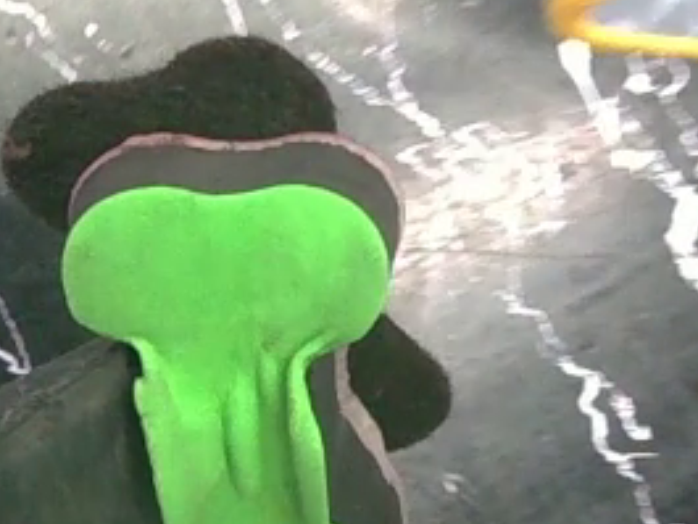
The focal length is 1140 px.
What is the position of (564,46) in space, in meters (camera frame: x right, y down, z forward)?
(0.047, -0.047, 0.241)

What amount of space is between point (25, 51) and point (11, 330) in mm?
51

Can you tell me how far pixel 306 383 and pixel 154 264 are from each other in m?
0.023

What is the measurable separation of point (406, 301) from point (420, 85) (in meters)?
0.045

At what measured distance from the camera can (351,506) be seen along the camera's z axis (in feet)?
0.482

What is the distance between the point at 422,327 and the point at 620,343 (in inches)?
1.88

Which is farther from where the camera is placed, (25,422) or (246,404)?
(246,404)

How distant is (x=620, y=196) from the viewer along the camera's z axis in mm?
250

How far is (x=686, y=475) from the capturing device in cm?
26.5

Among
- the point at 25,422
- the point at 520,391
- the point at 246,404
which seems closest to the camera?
the point at 25,422

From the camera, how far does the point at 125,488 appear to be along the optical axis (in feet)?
0.459

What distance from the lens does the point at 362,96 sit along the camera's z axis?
23.1 centimetres

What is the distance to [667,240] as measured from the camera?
0.835 feet

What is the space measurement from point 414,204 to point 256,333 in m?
0.110

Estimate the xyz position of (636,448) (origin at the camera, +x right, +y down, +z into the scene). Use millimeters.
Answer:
(67, 43, 260)

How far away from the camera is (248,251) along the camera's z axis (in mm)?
126

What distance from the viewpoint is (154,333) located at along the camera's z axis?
132 millimetres

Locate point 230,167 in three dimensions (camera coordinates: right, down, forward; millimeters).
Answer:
(-12, -10, 128)

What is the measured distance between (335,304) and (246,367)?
0.044ft

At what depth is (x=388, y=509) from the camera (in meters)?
0.152

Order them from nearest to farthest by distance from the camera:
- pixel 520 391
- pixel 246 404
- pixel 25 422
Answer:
pixel 25 422, pixel 246 404, pixel 520 391
